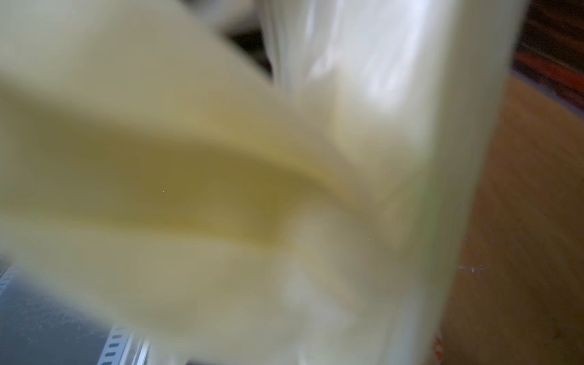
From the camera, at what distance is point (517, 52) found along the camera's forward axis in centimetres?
57.0

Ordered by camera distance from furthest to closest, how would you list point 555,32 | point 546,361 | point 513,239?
1. point 555,32
2. point 513,239
3. point 546,361

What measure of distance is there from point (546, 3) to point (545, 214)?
0.427 meters

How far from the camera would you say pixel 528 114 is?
467mm

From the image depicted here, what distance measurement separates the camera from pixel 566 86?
47.9 cm

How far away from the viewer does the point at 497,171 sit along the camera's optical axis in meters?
0.406

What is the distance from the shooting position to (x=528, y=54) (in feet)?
1.787

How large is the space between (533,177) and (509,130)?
11.3 cm

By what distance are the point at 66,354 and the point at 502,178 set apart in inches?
29.56

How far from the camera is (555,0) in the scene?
0.461 m

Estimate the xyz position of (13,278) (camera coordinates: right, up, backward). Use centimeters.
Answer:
(-62.6, -20.1, -52.0)

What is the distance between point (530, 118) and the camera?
1.507ft

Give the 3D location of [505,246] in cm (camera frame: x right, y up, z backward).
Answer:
(28.5, -8.0, -33.3)

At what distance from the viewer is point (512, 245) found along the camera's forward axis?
332 millimetres

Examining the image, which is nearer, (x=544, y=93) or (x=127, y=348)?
(x=127, y=348)

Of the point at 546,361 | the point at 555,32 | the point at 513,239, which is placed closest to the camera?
the point at 546,361

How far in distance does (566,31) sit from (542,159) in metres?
0.259

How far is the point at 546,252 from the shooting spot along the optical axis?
1.039 feet

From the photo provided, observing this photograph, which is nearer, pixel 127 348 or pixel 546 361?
pixel 546 361

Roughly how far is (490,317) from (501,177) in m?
0.216

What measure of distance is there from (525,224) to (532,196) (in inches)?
2.08

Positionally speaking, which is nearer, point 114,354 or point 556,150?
point 114,354

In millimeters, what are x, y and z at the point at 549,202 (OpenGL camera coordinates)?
(367, -26, -355)
